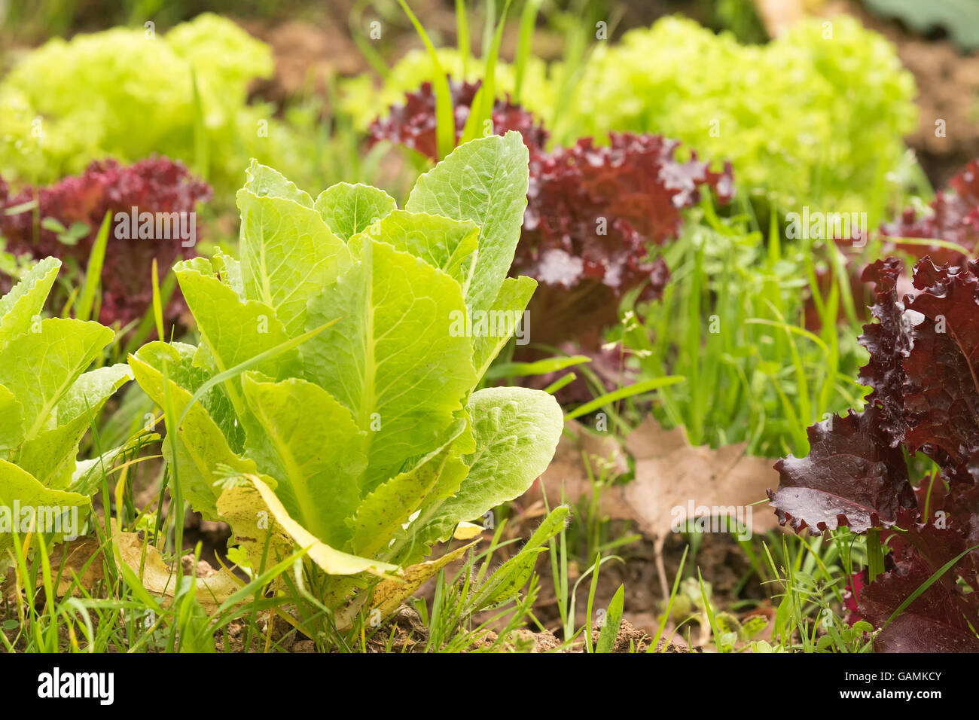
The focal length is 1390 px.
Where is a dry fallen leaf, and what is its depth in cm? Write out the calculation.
Position in the image: (666, 481)
Endpoints: (549, 468), (776, 485)
Apparent size = sqrt((776 - 549)**2 + (485 - 468)**2) = 228 px
Physical size ~ 13.3 cm
Distance = focal length * physical size / apparent size = 1390 * 13.3 / 228 = 81.1 cm
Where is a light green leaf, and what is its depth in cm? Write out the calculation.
Position in the image: (391, 355)
Endpoints: (377, 243), (401, 468)
Apparent size = sqrt((401 - 377)**2 + (468 - 243)**2) = 226 px
Physical size ~ 10.1 cm
Distance = focal length * physical size / apparent size = 1390 * 10.1 / 226 = 62.1 cm
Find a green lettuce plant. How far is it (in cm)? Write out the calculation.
Position in the image: (356, 371)
Endpoints: (254, 567), (474, 140)
Apparent size = sqrt((474 - 254)**2 + (567 - 140)**2) = 480 px
Physical size ~ 21.6 cm
Distance = focal length * physical size / apparent size = 1390 * 21.6 / 480 = 62.6 cm
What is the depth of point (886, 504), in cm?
67.1
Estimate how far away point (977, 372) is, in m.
0.663
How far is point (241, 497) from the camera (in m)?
0.608
